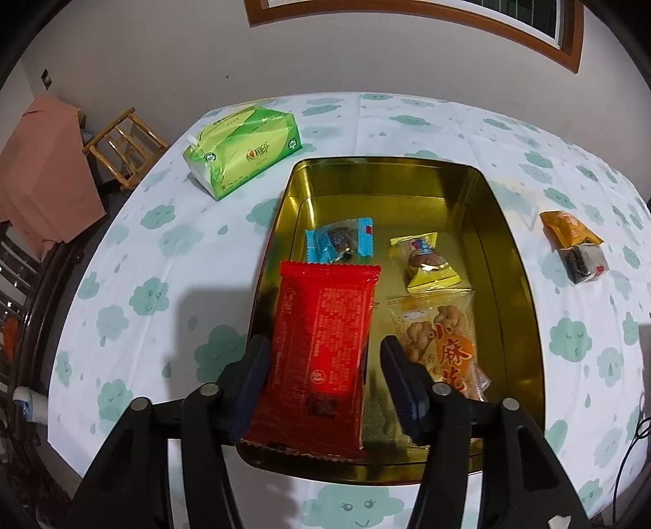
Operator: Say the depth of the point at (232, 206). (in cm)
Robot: Depth: 26.3 centimeters.
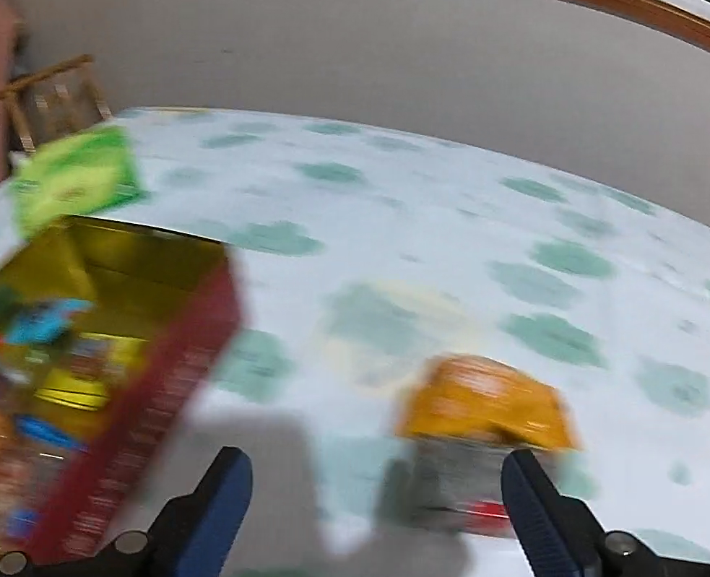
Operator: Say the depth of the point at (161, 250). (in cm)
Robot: Depth: 26.7 centimeters.
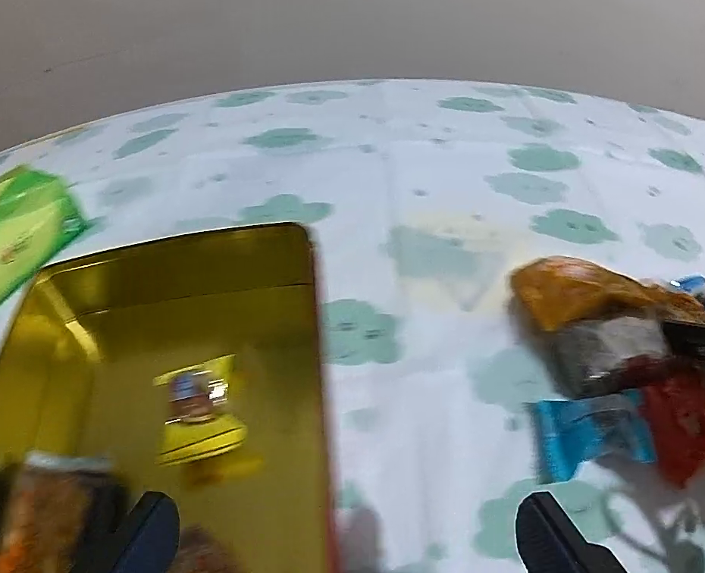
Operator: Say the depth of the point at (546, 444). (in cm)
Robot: Depth: 19.6 centimeters.
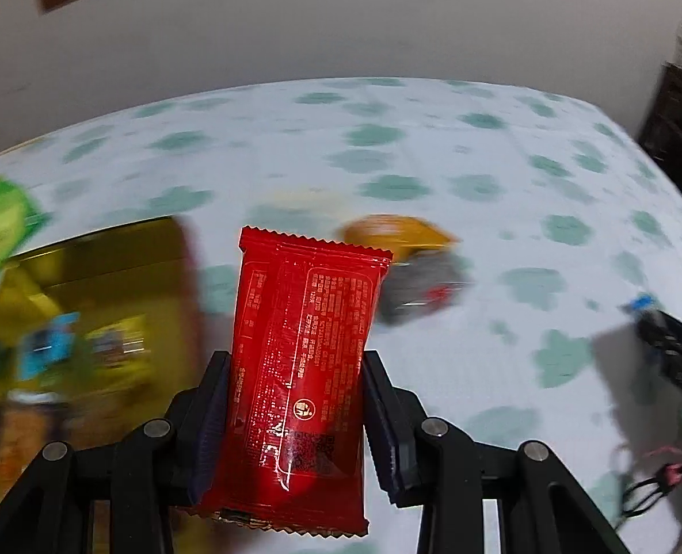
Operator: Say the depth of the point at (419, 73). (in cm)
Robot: Depth: 112.8 centimeters.
